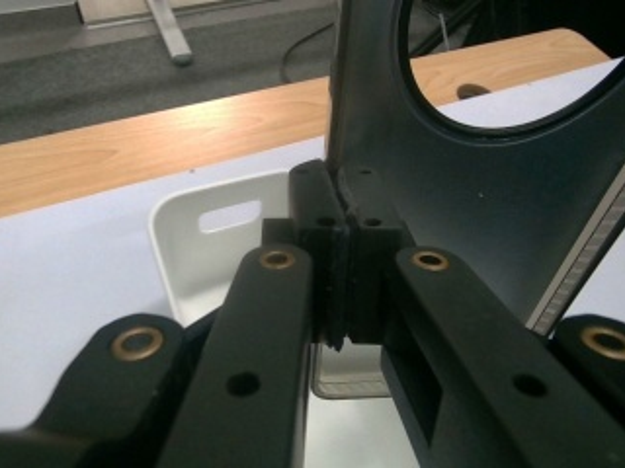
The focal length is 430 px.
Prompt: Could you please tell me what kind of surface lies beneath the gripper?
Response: A white-covered table with a wooden edge

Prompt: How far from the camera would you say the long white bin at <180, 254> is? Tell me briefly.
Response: The long white bin at <180, 254> has a depth from the camera of 10.3 inches.

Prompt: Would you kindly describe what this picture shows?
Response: A black robotic gripper with closed fingers is positioned above a white plastic container, beside a dark upright panel with a large round opening, on a white-covered wooden table.

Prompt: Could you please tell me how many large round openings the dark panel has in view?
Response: There is one large round opening visible in the dark panel.

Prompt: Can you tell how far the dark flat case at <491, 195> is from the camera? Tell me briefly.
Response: Along the camera's viewing axis, the dark flat case at <491, 195> is 5.5 inches out.

